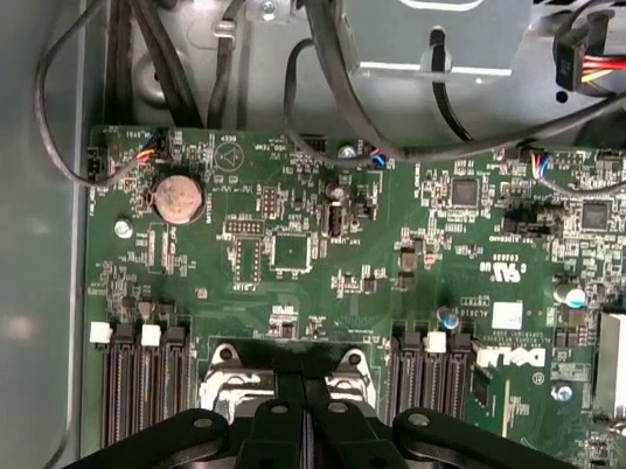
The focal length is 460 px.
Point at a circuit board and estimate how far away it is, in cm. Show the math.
Pixel: (303, 253)
Opposite edges: (86, 289), (609, 304)
Span in pixels = √((609 - 86)² + (304 - 289)²) = 523 px
Real span ≈ 22.9 cm
Distance = focal length · real span / span in pixels = 460 · 22.9 / 523 = 20.1 cm
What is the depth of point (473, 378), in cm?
19.1
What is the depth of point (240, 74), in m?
0.211
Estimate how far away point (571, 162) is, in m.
0.199
